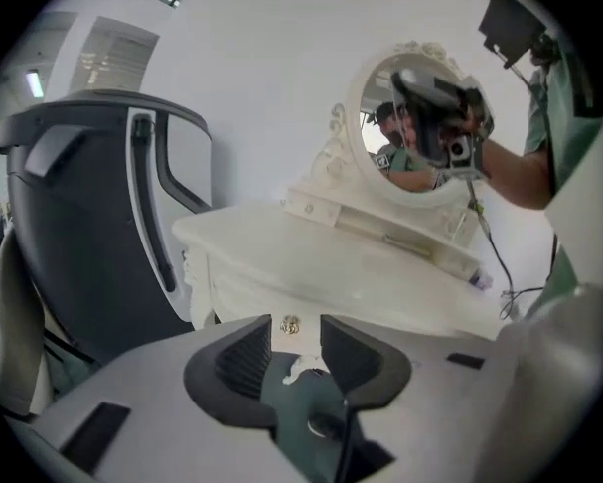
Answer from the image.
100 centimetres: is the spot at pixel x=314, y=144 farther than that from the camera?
no
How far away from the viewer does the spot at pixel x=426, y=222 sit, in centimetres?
About 45.6 centimetres.
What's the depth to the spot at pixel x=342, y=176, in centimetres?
It's about 49.9 centimetres away.
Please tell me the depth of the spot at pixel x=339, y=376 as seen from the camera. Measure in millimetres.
I'd estimate 69 millimetres.
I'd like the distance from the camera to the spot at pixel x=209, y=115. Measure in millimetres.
Depth: 559 millimetres.
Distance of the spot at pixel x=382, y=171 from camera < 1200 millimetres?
yes
